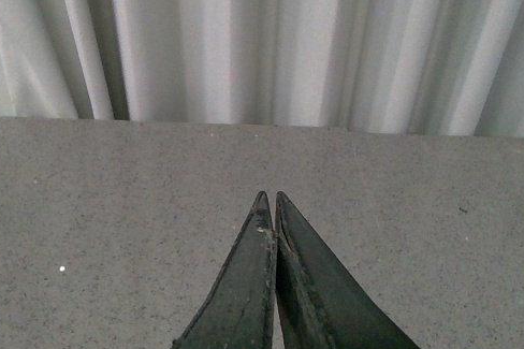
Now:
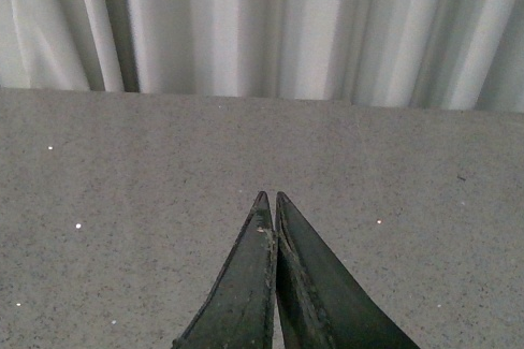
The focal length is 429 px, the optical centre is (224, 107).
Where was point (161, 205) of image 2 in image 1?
[150, 244]
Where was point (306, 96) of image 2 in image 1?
[301, 122]
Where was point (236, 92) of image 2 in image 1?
[229, 119]
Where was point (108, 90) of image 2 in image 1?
[97, 118]
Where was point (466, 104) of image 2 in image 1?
[465, 130]
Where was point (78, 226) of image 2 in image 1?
[62, 268]
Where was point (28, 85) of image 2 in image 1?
[13, 113]
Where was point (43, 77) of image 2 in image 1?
[29, 105]
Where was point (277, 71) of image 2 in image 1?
[271, 96]
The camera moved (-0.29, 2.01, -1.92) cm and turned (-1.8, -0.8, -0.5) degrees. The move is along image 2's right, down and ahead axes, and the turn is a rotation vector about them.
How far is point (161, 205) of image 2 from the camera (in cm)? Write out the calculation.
Match in image 1: (150, 244)
Lens distortion: small
With the camera's turn undone = (150, 244) rotated by (1.8, 0.8, 0.5) degrees = (156, 228)
Shift in y = 228 - 205 = 23 px
Pixels from centre = 228 - 107 = 121 px
Depth = (focal length × move down - pixels from centre × move ahead) / shift = (429 × 2.01 - 121 × (-1.92)) / 23 = (862.29 - (-232.32)) / 23 = 1094.61 / 23 = 47.6 cm
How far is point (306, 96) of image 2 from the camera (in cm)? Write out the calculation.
Match in image 1: (301, 122)
Lens distortion: small
With the camera's turn undone = (301, 122) rotated by (1.8, 0.8, 0.5) degrees = (307, 109)
Shift in y = 109 - 96 = 13 px
Pixels from centre = 109 - 107 = 2 px
Depth = (focal length × move down - pixels from centre × move ahead) / shift = (429 × 2.01 - 2 × (-1.92)) / 13 = (862.29 - (-3.84)) / 13 = 866.13 / 13 = 66.6 cm
